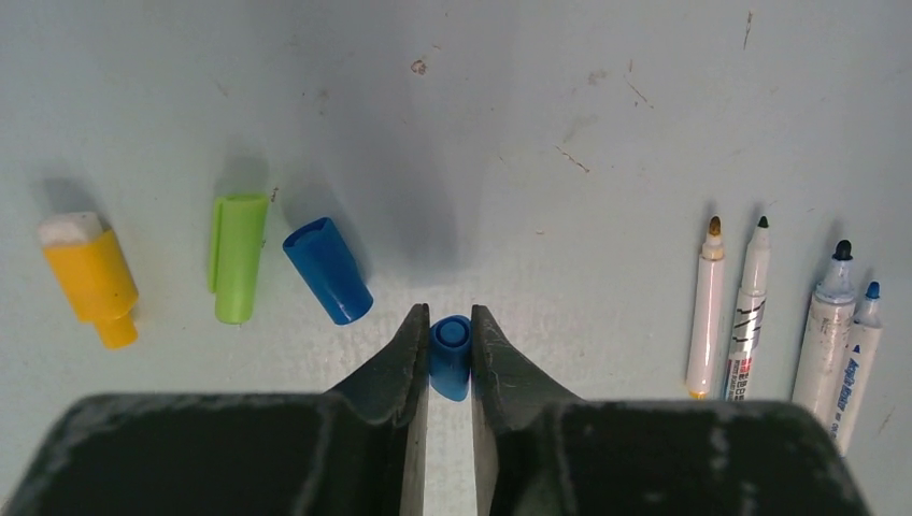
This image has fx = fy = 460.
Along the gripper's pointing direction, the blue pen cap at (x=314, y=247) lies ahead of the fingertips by 0.8 cm.
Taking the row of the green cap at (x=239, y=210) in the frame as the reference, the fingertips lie below it.
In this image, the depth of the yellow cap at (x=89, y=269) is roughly 12.6 cm.
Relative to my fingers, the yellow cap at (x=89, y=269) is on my left.
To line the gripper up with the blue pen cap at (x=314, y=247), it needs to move 4.0 cm left.
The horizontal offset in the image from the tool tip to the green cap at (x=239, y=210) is 5.9 cm left.
